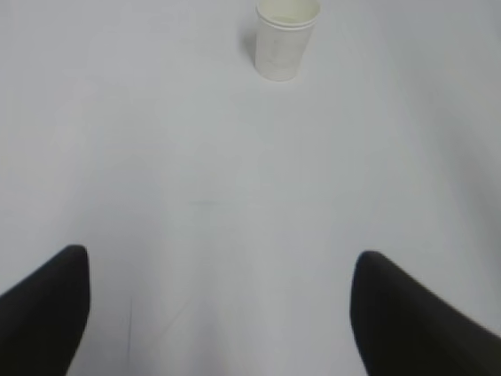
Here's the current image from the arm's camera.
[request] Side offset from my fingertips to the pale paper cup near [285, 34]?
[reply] right: 66mm
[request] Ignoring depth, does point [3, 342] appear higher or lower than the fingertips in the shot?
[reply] lower
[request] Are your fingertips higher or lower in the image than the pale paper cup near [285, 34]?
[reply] lower
